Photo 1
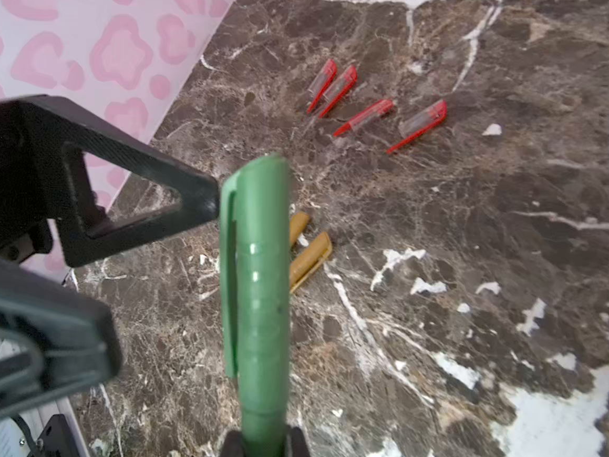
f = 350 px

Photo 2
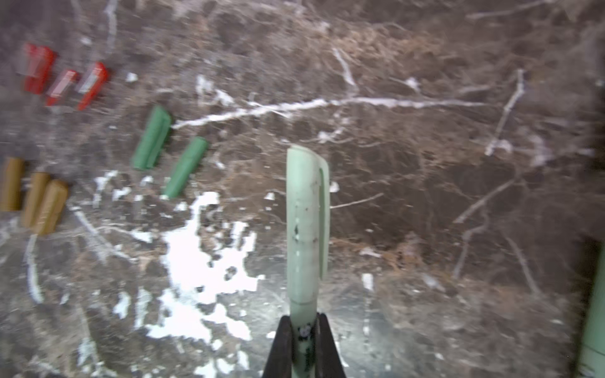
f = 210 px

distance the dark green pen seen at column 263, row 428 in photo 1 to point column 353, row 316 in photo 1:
18 centimeters
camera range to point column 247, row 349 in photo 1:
8 centimeters
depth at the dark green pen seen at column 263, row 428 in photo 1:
9 centimeters
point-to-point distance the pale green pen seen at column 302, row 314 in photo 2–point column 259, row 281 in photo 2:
10 centimeters
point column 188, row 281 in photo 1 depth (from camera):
35 centimeters
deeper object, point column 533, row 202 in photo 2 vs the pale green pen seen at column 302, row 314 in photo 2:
point column 533, row 202 in photo 2
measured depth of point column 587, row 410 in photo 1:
20 centimeters
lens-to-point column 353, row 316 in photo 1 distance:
26 centimeters
